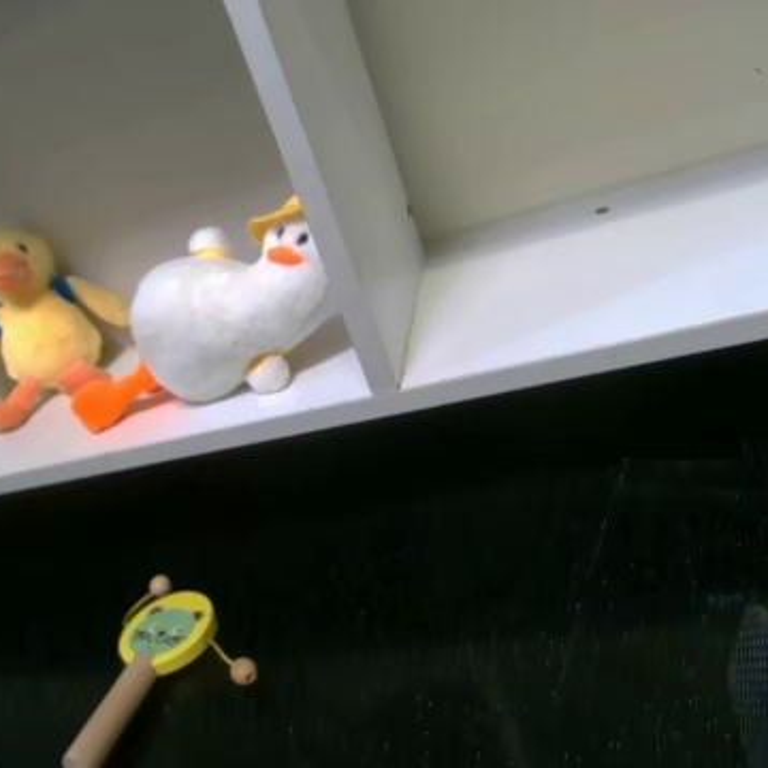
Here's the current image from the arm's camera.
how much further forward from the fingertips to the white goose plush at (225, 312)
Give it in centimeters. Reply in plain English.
Along the gripper's pointing direction, the white goose plush at (225, 312) lies ahead of the fingertips by 24.7 cm.

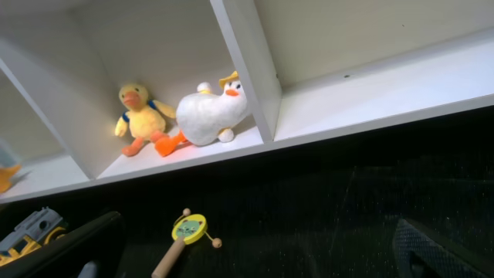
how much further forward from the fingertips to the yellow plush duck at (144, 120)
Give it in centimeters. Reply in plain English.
Along the gripper's pointing direction, the yellow plush duck at (144, 120) lies ahead of the fingertips by 34.6 cm.

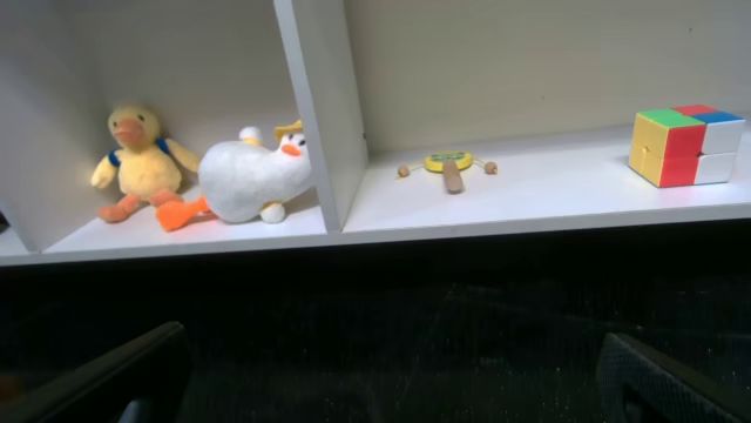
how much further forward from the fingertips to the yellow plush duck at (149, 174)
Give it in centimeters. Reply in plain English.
Along the gripper's pointing direction, the yellow plush duck at (149, 174) lies ahead of the fingertips by 32.5 cm.

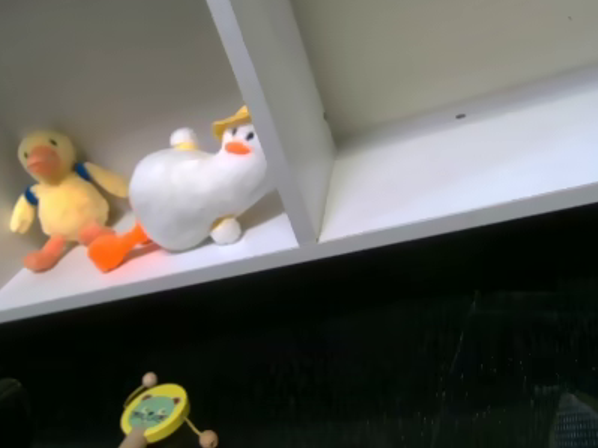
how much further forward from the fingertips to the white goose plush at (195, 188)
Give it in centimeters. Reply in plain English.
Along the gripper's pointing direction, the white goose plush at (195, 188) lies ahead of the fingertips by 24.7 cm.

